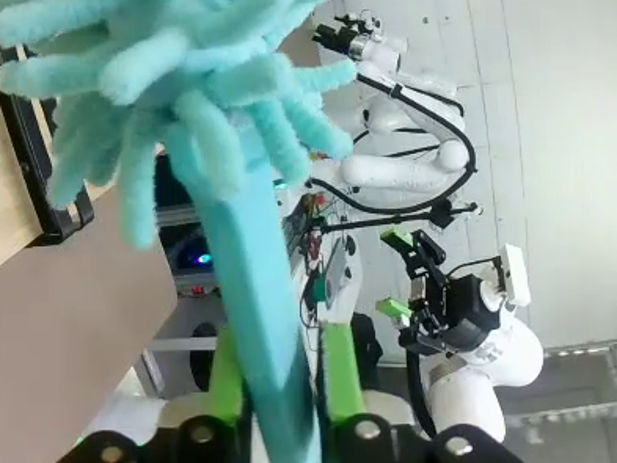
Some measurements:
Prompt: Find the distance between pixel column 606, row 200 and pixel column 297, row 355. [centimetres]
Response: 355.1 cm

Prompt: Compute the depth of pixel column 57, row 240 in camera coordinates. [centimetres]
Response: Approximately 26.1 cm.

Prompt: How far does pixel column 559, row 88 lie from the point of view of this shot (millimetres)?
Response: Its depth is about 2952 mm.

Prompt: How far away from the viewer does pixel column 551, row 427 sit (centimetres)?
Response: Roughly 321.4 cm from the viewpoint.

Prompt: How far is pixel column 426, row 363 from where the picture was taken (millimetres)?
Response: Roughly 786 mm.

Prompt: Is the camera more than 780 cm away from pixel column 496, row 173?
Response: no

